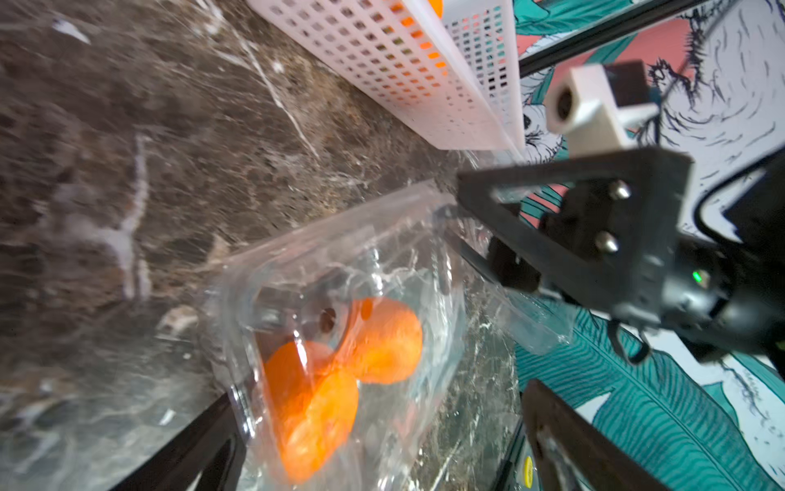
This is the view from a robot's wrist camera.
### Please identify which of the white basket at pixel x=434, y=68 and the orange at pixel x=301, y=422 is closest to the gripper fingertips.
The orange.

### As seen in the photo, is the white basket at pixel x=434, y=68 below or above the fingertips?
Above.

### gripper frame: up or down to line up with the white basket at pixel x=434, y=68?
Up.

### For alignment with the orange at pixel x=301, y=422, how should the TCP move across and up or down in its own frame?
Left 38 mm, down 37 mm.

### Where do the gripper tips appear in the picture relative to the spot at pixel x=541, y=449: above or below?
Above.

